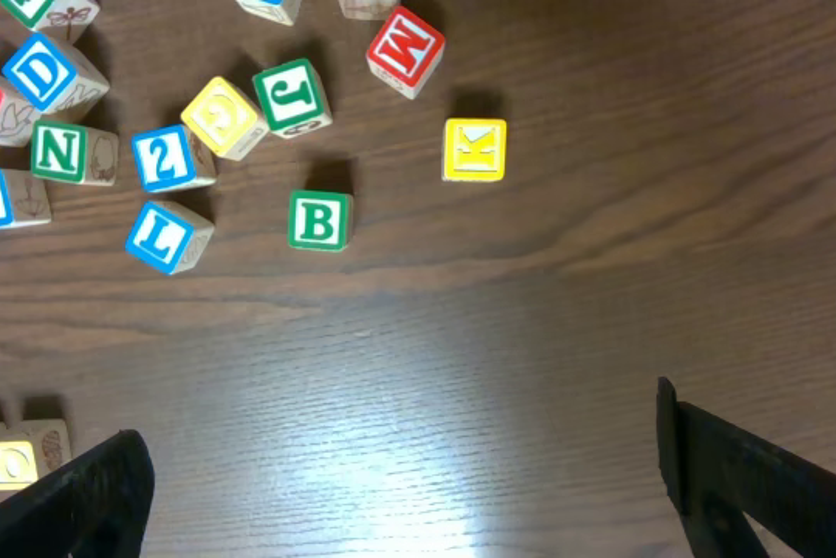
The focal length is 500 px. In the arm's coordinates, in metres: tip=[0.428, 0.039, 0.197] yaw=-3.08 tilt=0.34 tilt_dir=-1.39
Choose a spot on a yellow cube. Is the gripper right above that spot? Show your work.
Yellow cube: at (476, 137)
Going straight down, the gripper lands at: (406, 302)
Error right in the image: about 0.035 m
Error up in the image: about 0.090 m
Image right, in the arm's axes = (cos(yaw), sin(yaw)) = (cos(-3.08), sin(-3.08)) = (-0.998, -0.062)
Image up, in the arm's axes = (-sin(yaw), cos(yaw)) = (0.062, -0.998)
Move = error right * image right + error up * image up = 0.035 * (-0.998, -0.062) + 0.090 * (0.062, -0.998) = (-0.029, -0.092) m
New position = tip + move = (0.428, 0.039) + (-0.029, -0.092) = (0.399, -0.053) m
Length of the move = sqrt((-0.029)^2 + (-0.092)^2) = 0.096 m
Lined up (within 0.02 m)? 0.096 >= 0.02, so no
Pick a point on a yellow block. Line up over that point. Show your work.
Yellow block: at (11, 462)
Going straight down, the gripper lands at: (406, 302)
Error right in the image: about -0.230 m
Error up in the image: about -0.095 m
Image right, in the arm's axes = (cos(yaw), sin(yaw)) = (cos(-3.08), sin(-3.08)) = (-0.998, -0.062)
Image up, in the arm's axes = (-sin(yaw), cos(yaw)) = (0.062, -0.998)
Move = error right * image right + error up * image up = -0.230 * (-0.998, -0.062) + (-0.095) * (0.062, -0.998) = (0.224, 0.109) m
New position = tip + move = (0.428, 0.039) + (0.224, 0.109) = (0.652, 0.148) m
Length of the move = sqrt(0.224^2 + 0.109^2) = 0.249 m
Lined up before moving (within 0.02 m)? 0.249 >= 0.02, so no
